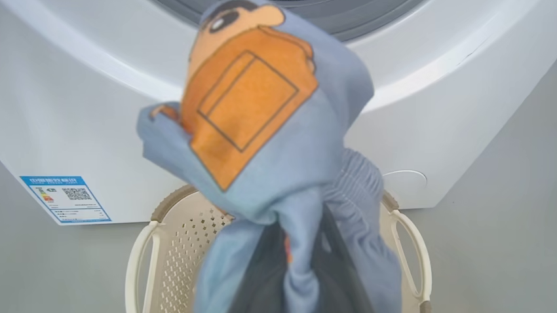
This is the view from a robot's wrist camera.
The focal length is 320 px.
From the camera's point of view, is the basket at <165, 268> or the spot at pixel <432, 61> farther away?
Farther: the basket at <165, 268>
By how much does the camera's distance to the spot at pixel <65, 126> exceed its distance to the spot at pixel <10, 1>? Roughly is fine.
Looks like 90 millimetres.
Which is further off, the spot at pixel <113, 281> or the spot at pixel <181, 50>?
The farther one is the spot at pixel <113, 281>.
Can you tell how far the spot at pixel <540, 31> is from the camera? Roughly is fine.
The depth is 275 millimetres.
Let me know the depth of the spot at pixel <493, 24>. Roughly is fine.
It's about 276 millimetres away.
